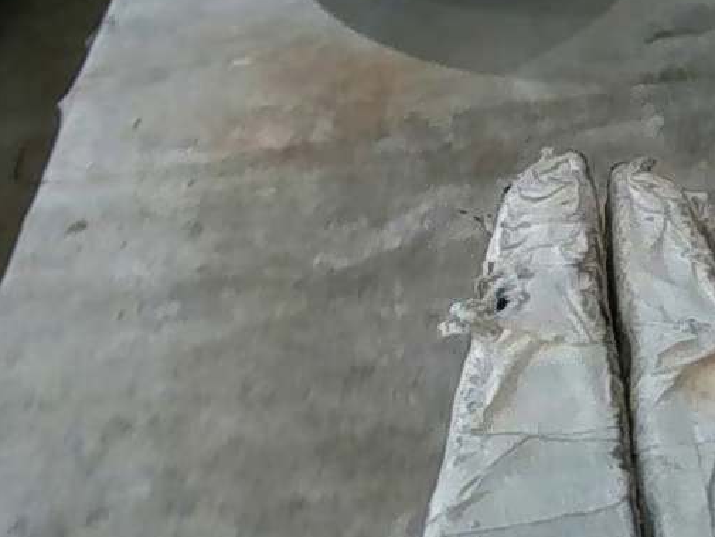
The spot at (283, 464) sits 88.0cm from the camera.
The spot at (306, 240) has a depth from the camera of 107.6cm.
A straight line from the spot at (397, 363) to the spot at (635, 34) would be 61.6cm long.
The camera is separated from the spot at (101, 159) by 125.3cm.
For the spot at (397, 363) versus the spot at (698, 40), the deeper object is the spot at (698, 40).
Between the spot at (50, 63) and the spot at (635, 34), the nearer to the camera turns out to be the spot at (635, 34).
